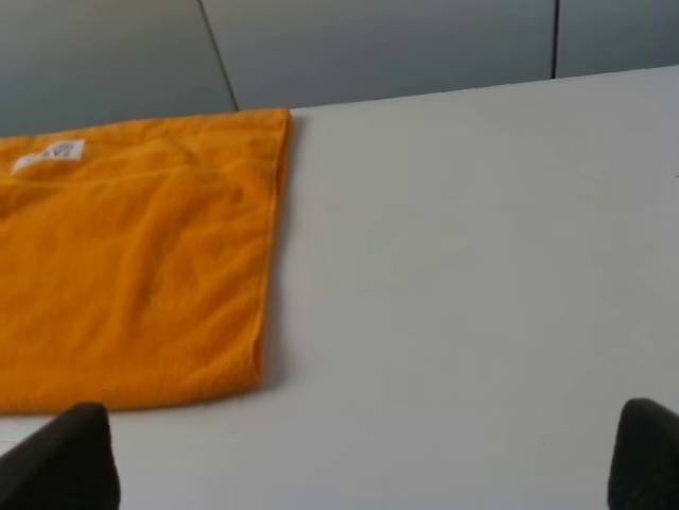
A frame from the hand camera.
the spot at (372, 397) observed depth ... 0.424 meters
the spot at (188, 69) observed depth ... 0.785 meters
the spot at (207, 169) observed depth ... 0.589 meters
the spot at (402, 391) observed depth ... 0.423 meters
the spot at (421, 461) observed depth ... 0.390 meters
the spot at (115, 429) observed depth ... 0.439 meters
